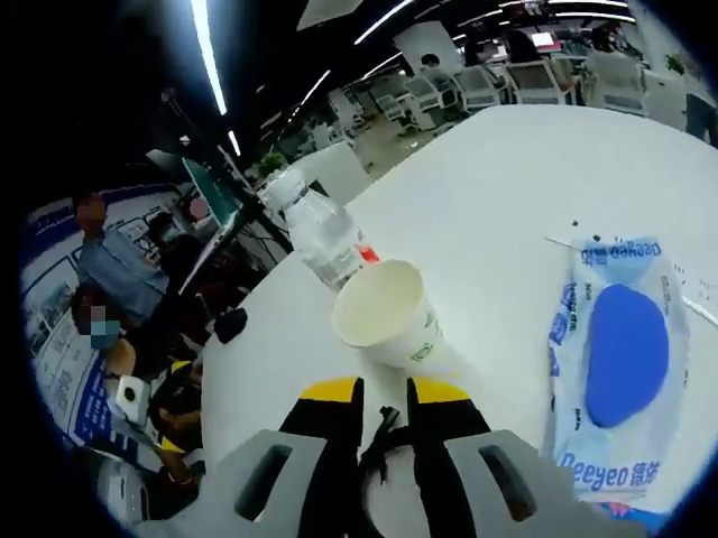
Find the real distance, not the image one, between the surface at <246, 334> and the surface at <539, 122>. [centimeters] 82.1cm
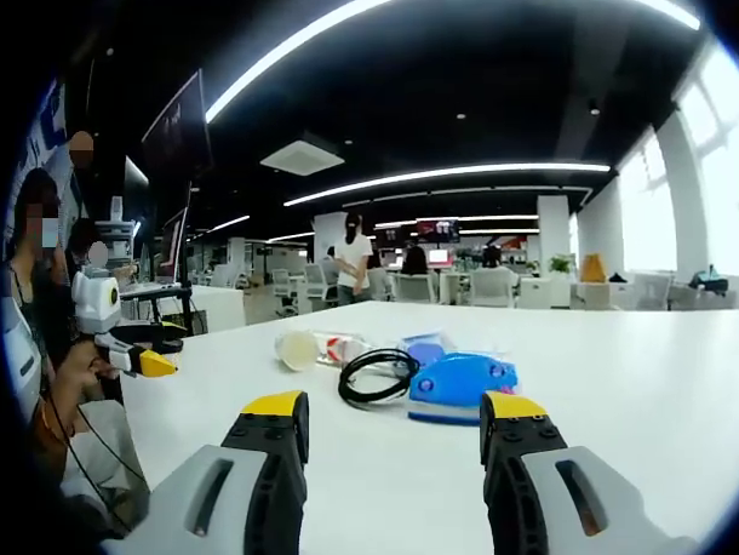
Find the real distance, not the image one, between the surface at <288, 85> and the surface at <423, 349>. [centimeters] 297.1cm
